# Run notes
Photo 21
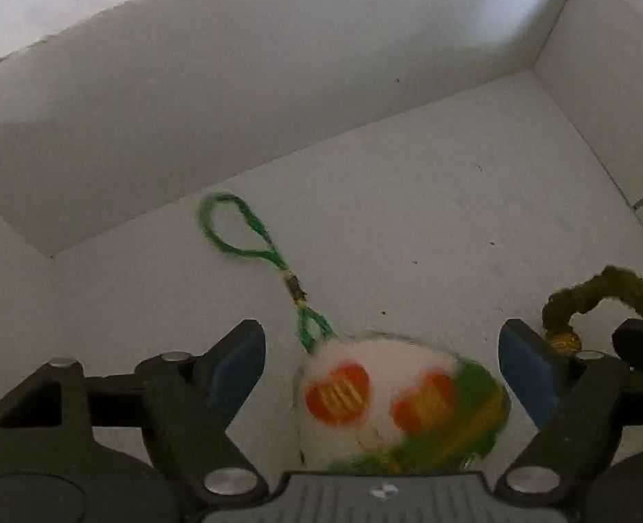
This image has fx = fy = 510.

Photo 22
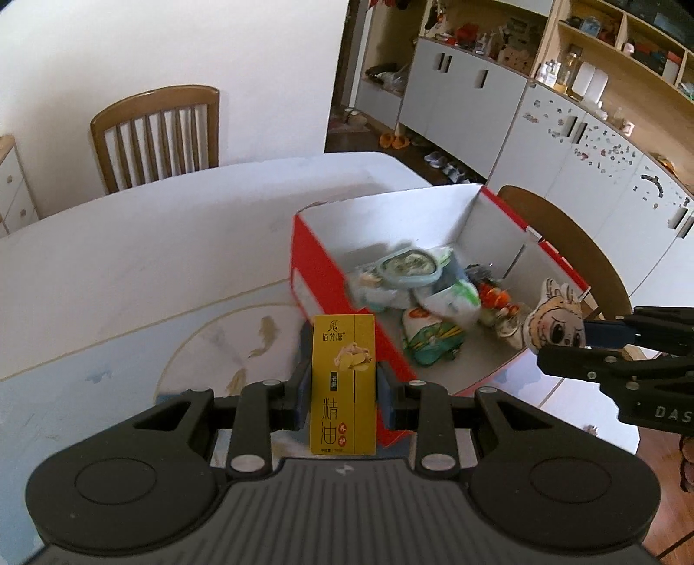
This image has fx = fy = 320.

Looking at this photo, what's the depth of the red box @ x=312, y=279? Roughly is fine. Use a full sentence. The red box @ x=312, y=279 lies at roughly 31 cm from the camera.
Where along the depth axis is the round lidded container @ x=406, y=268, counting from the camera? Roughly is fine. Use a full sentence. The camera's distance to the round lidded container @ x=406, y=268 comes out to 34 cm.
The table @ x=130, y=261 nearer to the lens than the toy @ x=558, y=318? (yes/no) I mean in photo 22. no
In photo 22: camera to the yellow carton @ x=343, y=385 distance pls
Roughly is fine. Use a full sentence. Relative to the camera, the yellow carton @ x=343, y=385 sits at a depth of 14 cm.
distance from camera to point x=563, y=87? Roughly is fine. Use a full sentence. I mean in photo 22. Along the camera's viewing axis, point x=563, y=87 is 143 cm out.
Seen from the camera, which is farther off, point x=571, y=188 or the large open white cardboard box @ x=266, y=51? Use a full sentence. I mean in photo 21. From the camera's viewpoint, the farther of point x=571, y=188 and the large open white cardboard box @ x=266, y=51 is point x=571, y=188.
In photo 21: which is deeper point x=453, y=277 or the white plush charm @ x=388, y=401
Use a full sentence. Between the white plush charm @ x=388, y=401 and point x=453, y=277, the one that lies farther from the camera is point x=453, y=277.
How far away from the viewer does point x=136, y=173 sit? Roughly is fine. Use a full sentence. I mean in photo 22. By my estimate, point x=136, y=173 is 95 cm from the camera.
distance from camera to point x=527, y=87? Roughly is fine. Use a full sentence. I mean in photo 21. The estimated depth of point x=527, y=87 from the camera is 26 cm.
